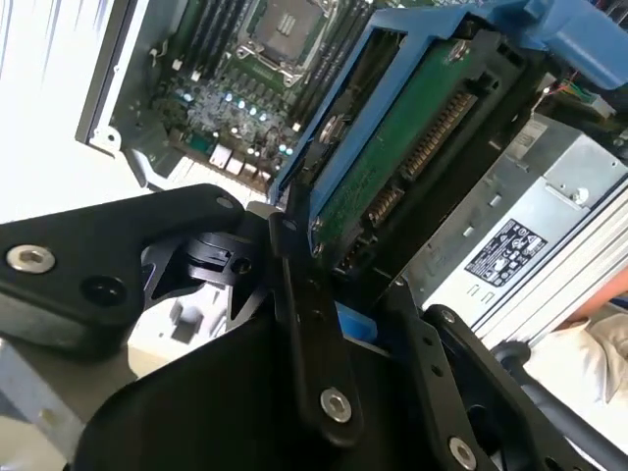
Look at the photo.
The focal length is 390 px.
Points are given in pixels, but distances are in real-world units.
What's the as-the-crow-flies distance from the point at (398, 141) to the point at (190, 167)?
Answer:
Roughly 34.0 centimetres in a straight line.
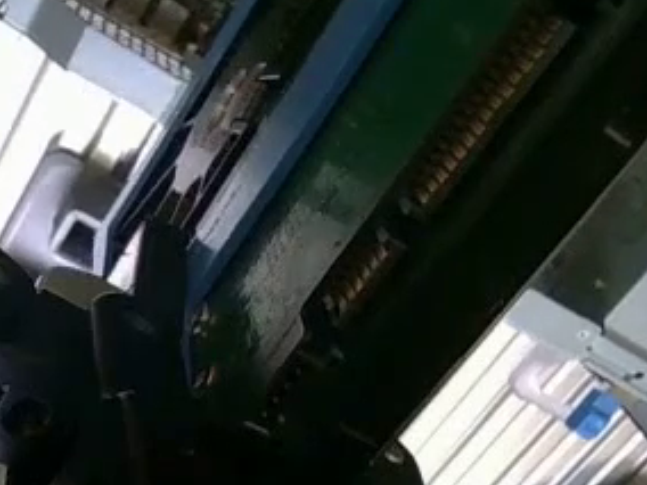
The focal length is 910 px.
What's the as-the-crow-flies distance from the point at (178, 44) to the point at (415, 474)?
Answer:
Roughly 32.7 centimetres in a straight line.
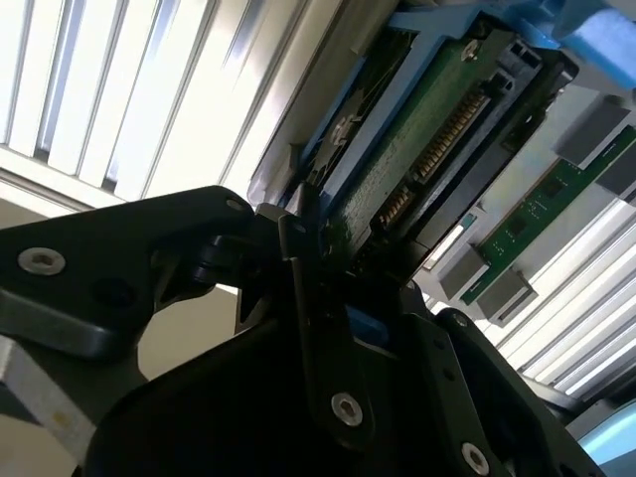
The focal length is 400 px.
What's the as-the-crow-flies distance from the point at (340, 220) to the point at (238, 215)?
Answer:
Roughly 3.9 centimetres in a straight line.
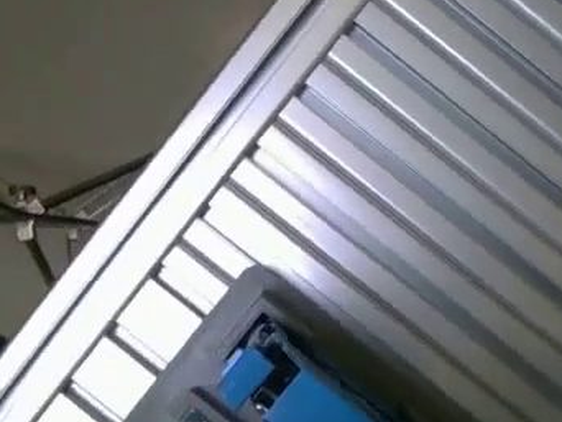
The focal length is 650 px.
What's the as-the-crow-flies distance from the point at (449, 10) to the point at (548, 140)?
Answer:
Roughly 8.4 centimetres in a straight line.
